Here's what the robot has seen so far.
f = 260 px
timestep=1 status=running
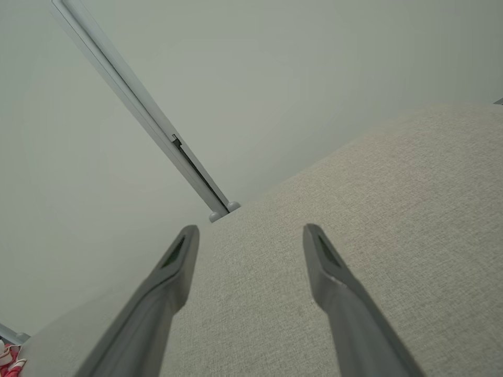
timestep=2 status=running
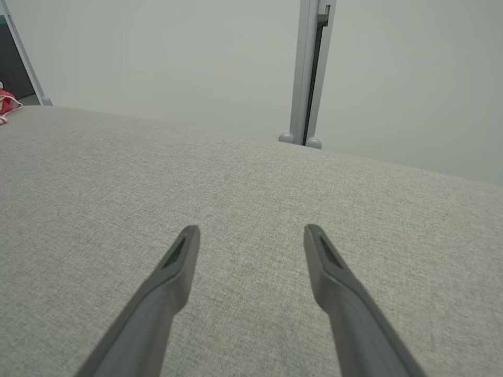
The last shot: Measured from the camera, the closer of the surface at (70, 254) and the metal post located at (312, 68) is the surface at (70, 254).
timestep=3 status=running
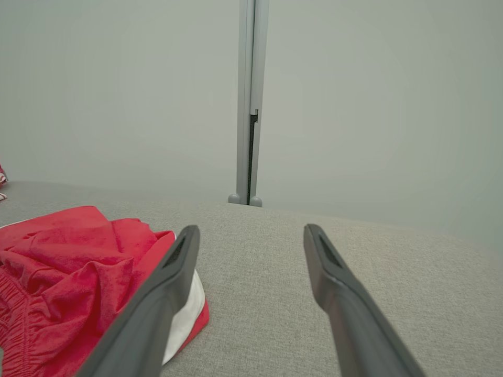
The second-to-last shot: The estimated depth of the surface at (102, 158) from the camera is 0.27 meters.
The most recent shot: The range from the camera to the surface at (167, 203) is 0.47 meters.
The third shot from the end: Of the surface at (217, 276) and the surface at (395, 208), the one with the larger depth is the surface at (217, 276).
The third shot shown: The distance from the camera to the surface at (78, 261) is 0.20 meters.
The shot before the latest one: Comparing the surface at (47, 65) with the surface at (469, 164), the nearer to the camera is the surface at (469, 164).
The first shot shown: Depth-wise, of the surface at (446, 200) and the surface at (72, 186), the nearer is the surface at (446, 200).
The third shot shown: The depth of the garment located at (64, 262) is 0.21 meters.
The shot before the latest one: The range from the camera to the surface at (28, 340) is 0.12 meters.
